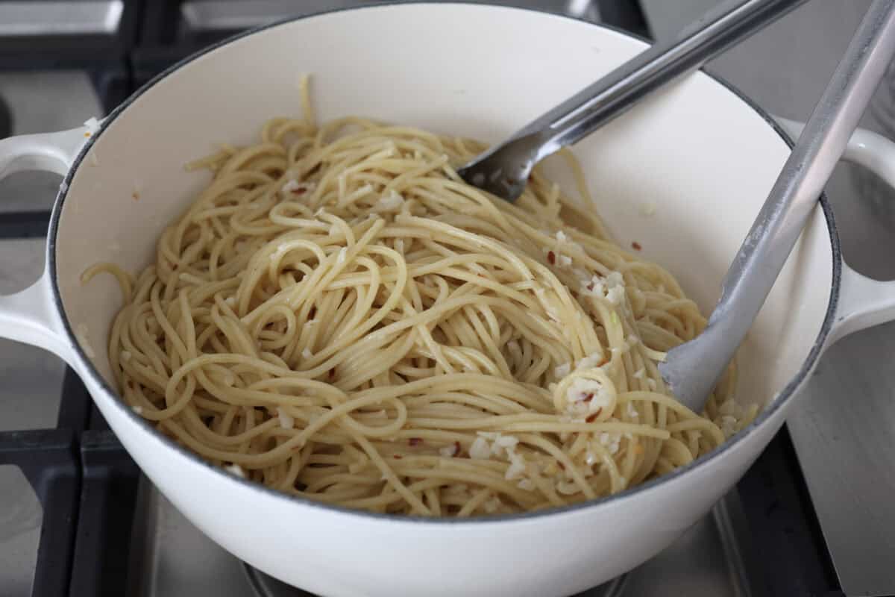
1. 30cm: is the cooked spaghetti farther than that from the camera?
yes
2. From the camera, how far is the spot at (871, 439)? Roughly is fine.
49cm
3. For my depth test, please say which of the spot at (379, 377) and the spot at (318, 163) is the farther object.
the spot at (318, 163)
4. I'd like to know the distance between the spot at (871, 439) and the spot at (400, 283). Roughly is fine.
17cm
